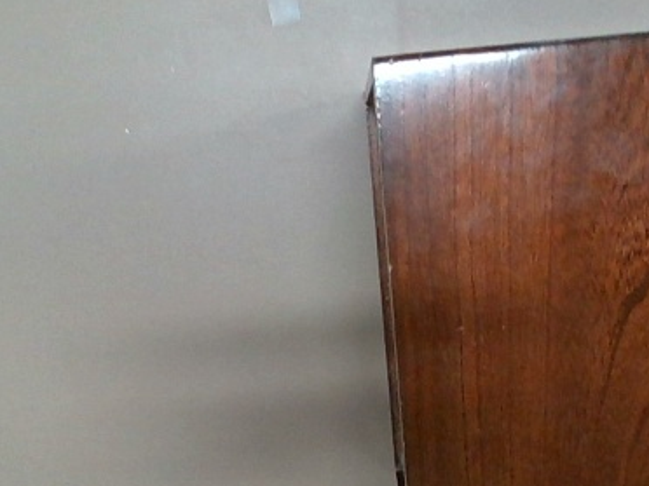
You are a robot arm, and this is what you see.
- How far does the camera sit from the box near (618, 310)?
- 37.3 cm.
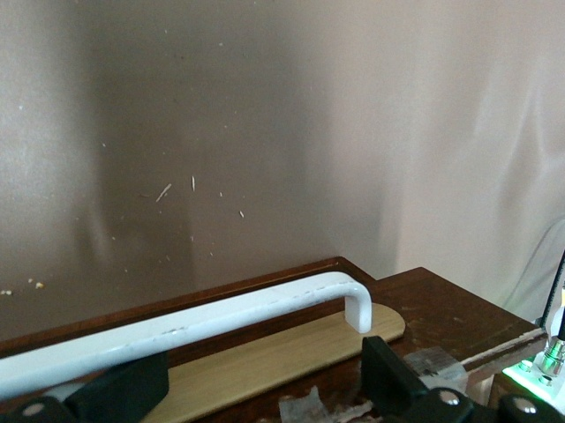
- How far does the camera sit from the white bar handle near (221, 317)?
- 12.6 cm.
